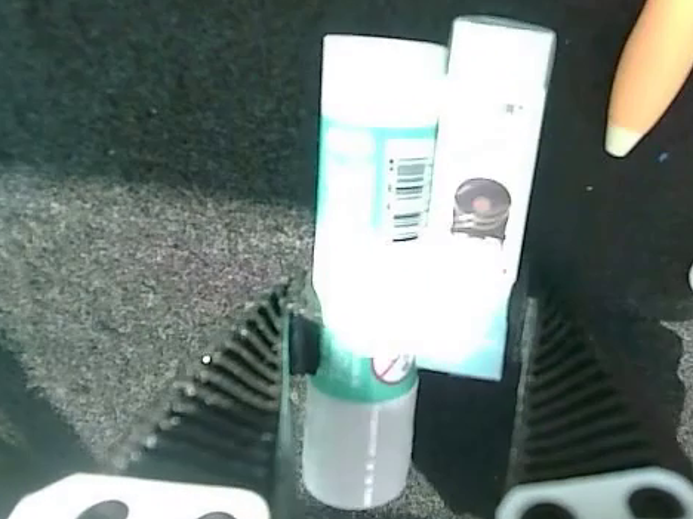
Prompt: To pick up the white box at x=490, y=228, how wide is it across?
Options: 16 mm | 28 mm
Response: 16 mm

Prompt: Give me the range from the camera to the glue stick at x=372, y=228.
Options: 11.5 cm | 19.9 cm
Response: 11.5 cm

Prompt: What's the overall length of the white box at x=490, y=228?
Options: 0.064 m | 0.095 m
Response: 0.064 m

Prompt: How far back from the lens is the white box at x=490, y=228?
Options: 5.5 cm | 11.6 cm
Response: 11.6 cm

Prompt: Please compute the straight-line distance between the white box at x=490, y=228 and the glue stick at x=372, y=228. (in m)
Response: 0.020 m

